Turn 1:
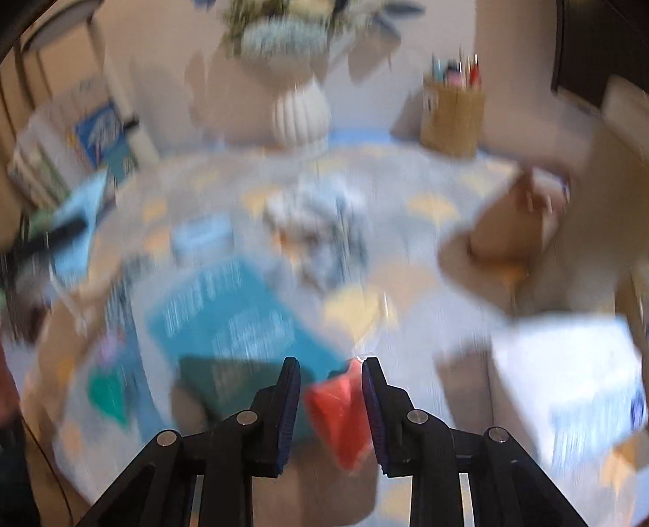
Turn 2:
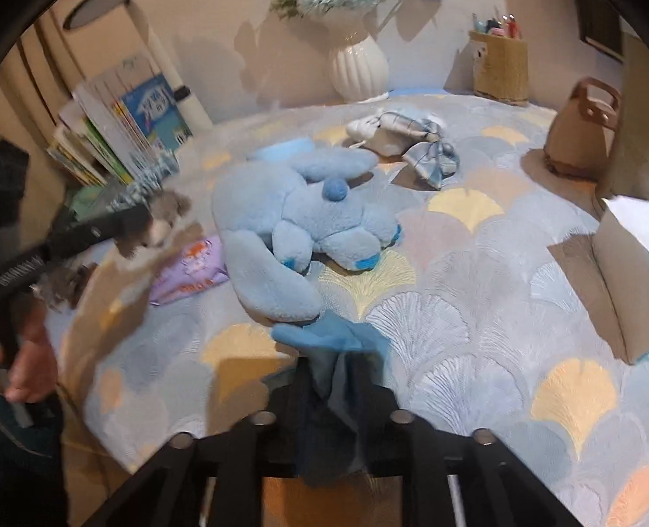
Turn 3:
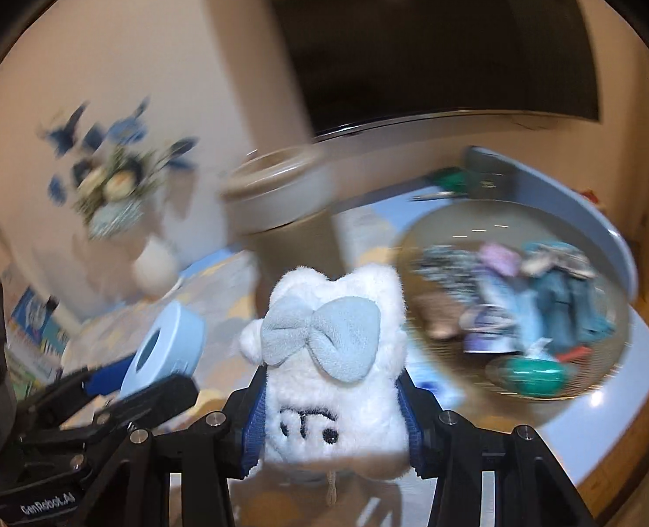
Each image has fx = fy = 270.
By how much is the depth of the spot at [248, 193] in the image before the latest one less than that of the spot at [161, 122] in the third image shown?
19.9 centimetres.
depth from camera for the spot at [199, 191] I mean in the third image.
45.6 centimetres.
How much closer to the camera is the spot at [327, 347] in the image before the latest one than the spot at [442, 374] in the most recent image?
5.4 centimetres.
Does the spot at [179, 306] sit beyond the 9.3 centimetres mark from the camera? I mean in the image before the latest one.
Yep.
